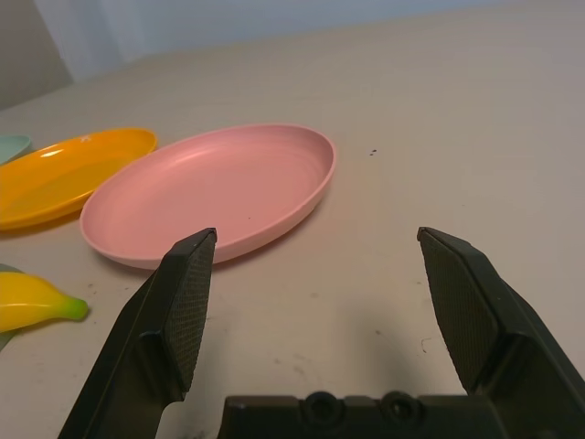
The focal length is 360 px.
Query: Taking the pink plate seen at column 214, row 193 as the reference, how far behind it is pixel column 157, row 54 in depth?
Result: ~70.7 cm
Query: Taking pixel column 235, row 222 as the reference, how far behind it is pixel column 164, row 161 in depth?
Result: ~8.8 cm
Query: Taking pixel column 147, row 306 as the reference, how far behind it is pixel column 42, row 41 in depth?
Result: ~86.6 cm
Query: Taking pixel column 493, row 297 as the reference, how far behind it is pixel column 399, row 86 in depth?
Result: ~34.6 cm
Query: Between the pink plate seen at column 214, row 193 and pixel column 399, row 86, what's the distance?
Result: ~27.5 cm
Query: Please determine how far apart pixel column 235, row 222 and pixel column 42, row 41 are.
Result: ~104.7 cm
